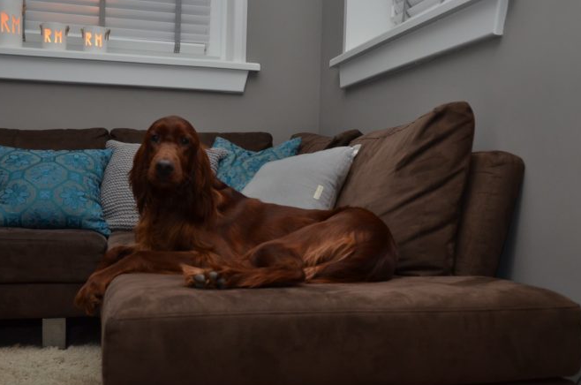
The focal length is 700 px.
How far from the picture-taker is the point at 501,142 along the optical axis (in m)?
2.03

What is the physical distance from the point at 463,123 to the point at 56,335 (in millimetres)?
1584

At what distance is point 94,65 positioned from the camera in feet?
11.4

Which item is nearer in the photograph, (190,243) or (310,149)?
(190,243)

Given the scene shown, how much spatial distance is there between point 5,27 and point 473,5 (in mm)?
2339

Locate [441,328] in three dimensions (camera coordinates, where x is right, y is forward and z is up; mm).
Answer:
(298, 1388, -269)

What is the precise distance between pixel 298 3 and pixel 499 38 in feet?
6.31

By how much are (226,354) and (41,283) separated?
4.54 ft

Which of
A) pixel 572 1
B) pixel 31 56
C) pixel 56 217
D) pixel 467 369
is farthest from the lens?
pixel 31 56

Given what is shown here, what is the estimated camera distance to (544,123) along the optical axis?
1.83m

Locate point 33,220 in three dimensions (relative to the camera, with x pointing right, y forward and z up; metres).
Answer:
(-0.96, 2.63, -0.10)

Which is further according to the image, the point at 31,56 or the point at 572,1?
the point at 31,56

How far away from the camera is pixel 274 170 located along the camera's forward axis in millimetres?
2530

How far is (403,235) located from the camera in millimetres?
1881

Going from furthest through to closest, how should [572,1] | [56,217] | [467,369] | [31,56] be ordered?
[31,56] > [56,217] > [572,1] > [467,369]

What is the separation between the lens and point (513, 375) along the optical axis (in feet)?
4.69

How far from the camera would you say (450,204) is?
1869 mm

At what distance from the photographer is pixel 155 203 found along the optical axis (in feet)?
6.73

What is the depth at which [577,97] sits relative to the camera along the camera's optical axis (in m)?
1.69

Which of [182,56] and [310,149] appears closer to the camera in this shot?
[310,149]

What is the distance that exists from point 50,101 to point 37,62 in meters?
0.20

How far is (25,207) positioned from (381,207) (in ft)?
4.62

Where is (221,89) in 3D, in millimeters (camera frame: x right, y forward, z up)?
(-359, 3648, 532)
